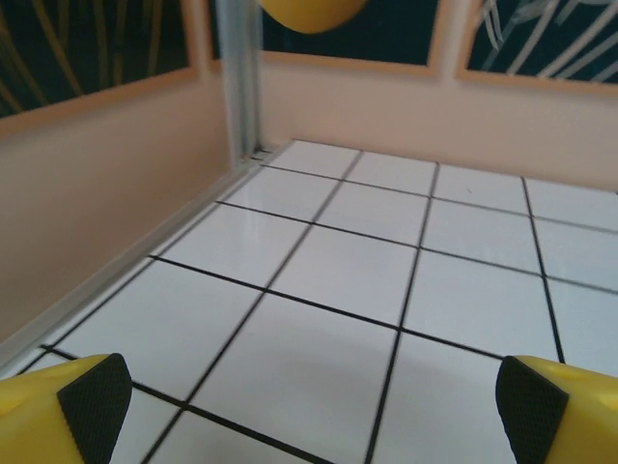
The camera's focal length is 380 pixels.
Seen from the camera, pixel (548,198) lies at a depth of 419 mm.
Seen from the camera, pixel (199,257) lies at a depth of 319 mm.
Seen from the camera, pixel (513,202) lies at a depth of 409 mm.
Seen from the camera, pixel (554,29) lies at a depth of 388 mm.
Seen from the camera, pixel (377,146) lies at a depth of 517 mm.
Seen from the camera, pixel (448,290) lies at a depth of 291 mm.
